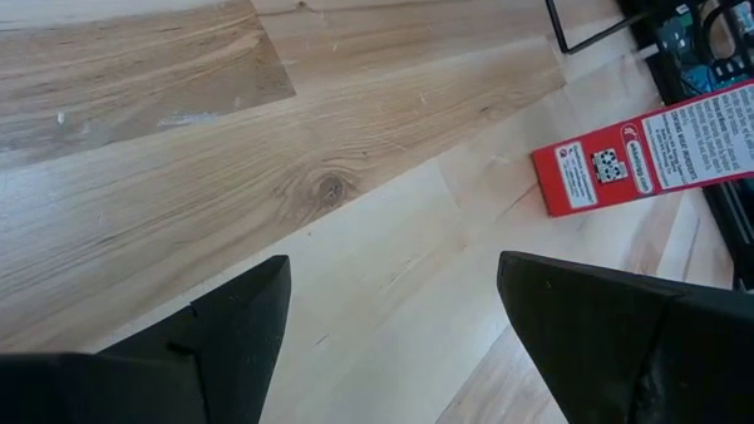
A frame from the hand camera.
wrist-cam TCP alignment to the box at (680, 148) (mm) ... 145 to the right, 14 up
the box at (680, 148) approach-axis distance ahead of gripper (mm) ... 93
